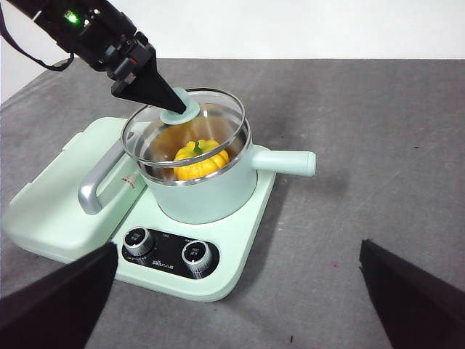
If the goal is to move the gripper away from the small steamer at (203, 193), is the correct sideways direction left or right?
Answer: right
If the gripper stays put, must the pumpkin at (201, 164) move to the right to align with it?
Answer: yes
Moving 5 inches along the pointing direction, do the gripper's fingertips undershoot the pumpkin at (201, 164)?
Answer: yes
